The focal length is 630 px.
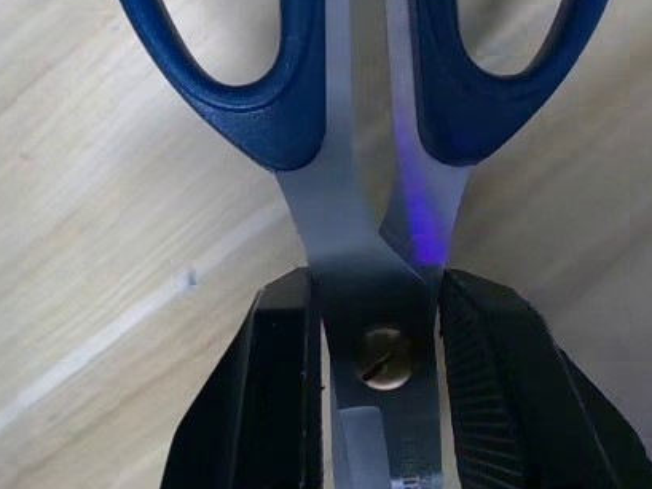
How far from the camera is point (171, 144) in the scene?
0.147 meters

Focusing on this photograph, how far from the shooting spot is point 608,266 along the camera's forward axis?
12.1 cm

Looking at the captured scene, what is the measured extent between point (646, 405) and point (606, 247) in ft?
0.100

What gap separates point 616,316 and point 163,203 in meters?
0.099

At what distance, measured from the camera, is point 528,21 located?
13.1 cm

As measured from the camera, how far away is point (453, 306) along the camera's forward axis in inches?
3.54

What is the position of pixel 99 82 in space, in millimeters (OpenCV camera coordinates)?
(-56, -40, 153)

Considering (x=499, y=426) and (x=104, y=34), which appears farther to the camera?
(x=104, y=34)

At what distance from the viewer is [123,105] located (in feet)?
0.496

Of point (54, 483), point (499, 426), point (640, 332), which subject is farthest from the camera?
point (54, 483)

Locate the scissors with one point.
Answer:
(364, 43)

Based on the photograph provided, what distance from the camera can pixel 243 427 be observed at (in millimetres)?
66

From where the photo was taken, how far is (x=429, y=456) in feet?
0.335

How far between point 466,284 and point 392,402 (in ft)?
0.076

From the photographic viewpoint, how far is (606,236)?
12.2 centimetres

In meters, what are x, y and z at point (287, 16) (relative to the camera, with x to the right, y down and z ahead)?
(-0.005, -0.031, 0.084)

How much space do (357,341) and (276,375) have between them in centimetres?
2.6

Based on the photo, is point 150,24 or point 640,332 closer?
point 150,24
